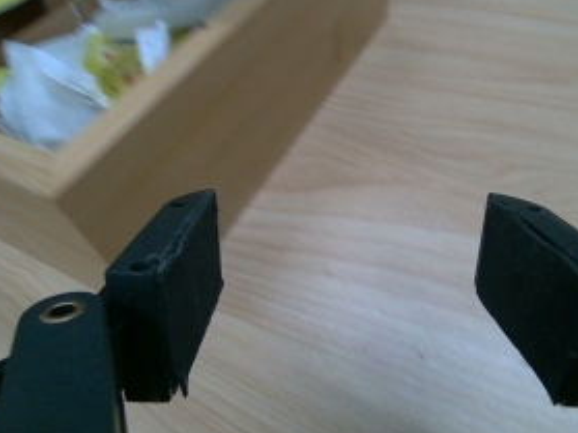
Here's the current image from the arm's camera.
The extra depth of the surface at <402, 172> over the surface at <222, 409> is 2.0 inches.
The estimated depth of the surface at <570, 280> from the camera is 2.6 inches.
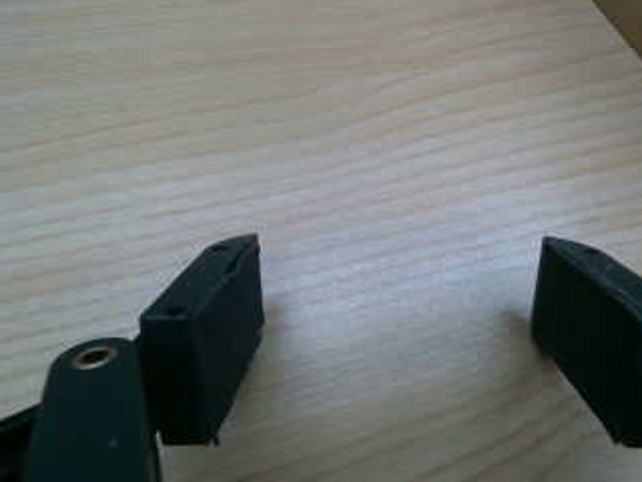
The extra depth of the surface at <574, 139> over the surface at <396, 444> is 1.5 inches.
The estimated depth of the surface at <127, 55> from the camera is 6.3 inches.
